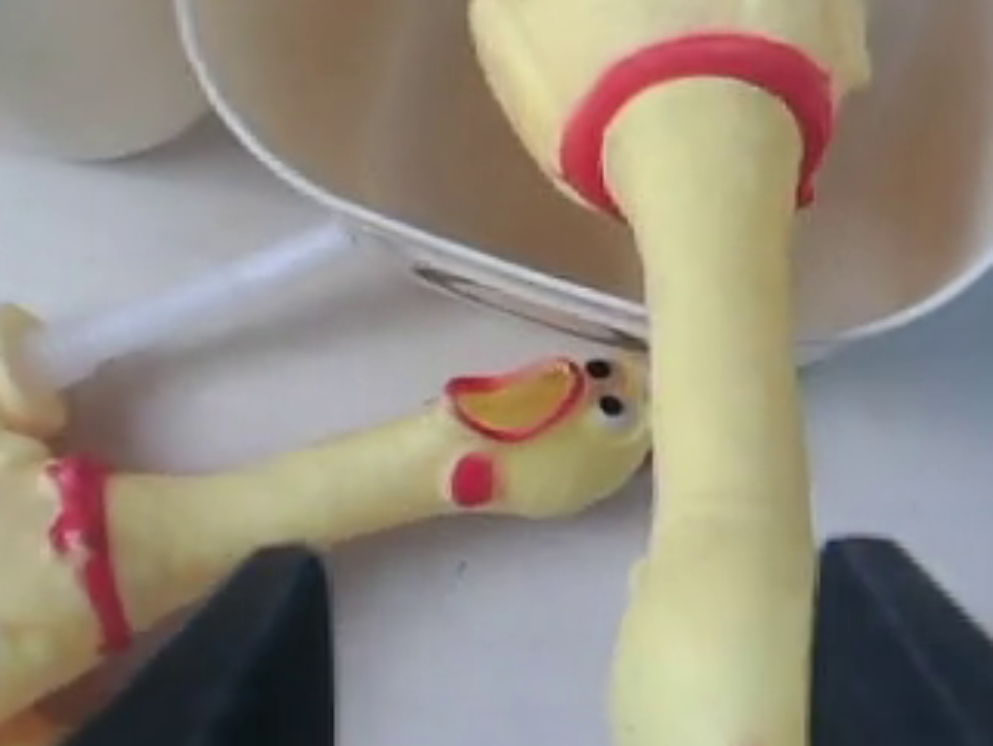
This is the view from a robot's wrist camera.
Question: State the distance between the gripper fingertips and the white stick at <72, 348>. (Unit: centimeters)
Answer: 32.5cm

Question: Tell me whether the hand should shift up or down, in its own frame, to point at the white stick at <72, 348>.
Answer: down

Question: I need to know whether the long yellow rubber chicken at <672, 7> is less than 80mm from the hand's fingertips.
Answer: no

